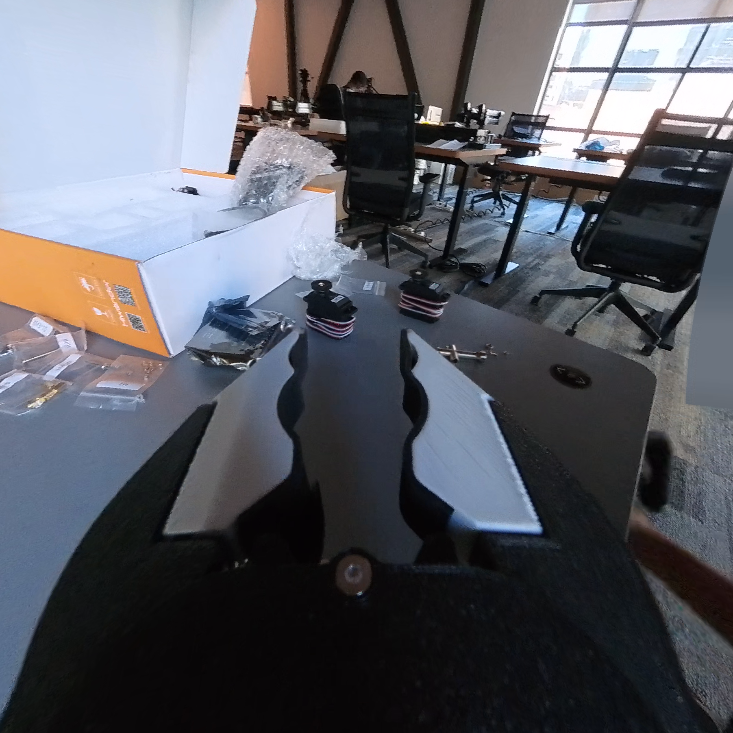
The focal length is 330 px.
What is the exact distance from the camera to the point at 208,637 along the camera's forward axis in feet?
0.147

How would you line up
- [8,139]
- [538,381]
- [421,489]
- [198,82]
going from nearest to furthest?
1. [421,489]
2. [538,381]
3. [8,139]
4. [198,82]

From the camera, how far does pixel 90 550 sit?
0.057m

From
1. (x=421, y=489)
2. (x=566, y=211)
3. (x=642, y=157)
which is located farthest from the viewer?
(x=566, y=211)

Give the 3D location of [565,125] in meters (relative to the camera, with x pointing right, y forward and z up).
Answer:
(2.863, 4.778, 3.510)

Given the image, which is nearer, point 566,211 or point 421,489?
point 421,489

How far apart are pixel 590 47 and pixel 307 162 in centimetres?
622.2

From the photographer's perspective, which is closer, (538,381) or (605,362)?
(538,381)

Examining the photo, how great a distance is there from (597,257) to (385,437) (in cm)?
194.8

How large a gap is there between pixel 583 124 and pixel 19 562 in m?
6.567

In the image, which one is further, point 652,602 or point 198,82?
point 198,82

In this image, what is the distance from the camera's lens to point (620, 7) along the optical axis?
398.0cm

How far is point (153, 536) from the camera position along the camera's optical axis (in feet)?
0.196

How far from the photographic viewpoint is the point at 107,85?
0.371 m

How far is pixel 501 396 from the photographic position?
27.7 cm

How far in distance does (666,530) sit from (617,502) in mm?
1142

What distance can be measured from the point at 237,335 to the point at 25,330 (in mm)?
204

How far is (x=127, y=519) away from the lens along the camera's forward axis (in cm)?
6.2

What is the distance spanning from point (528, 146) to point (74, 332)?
3997 millimetres

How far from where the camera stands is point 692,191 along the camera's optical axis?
1371 millimetres

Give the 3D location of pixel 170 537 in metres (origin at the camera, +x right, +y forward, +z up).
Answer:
(-0.036, 0.060, -0.031)

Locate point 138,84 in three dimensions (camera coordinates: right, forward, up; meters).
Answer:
(-0.288, 0.400, 0.356)

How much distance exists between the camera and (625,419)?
26.8 cm
